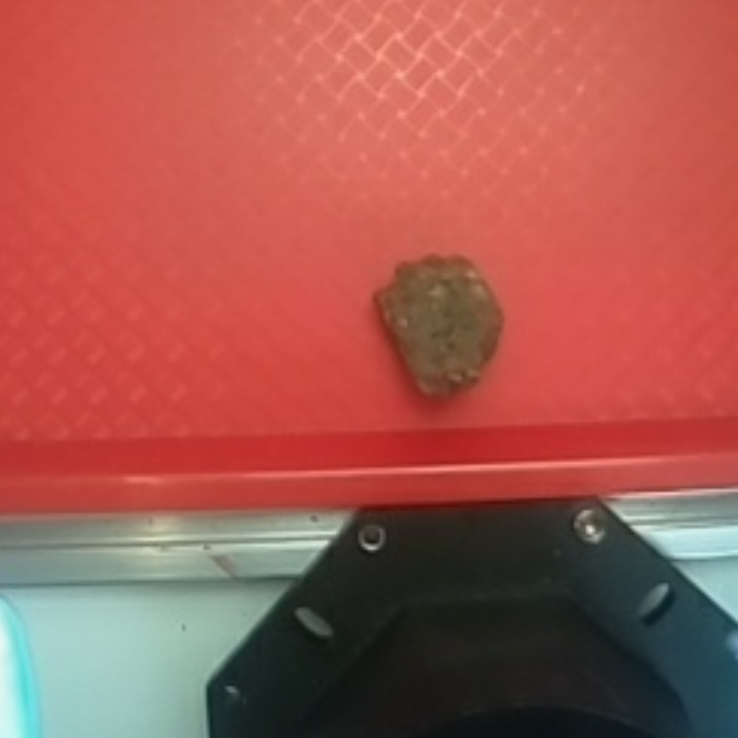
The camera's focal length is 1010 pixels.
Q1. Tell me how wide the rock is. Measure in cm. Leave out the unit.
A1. 3.2

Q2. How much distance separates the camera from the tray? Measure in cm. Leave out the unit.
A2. 27.4

